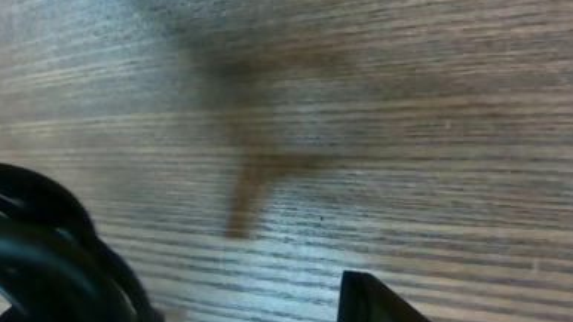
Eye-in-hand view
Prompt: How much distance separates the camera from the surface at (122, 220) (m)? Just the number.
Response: 0.191

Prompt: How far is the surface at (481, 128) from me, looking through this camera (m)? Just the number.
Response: 0.123

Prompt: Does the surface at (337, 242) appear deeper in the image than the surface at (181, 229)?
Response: no

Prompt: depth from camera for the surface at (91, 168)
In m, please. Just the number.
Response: 0.189

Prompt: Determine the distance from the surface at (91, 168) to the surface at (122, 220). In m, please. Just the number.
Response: 0.025

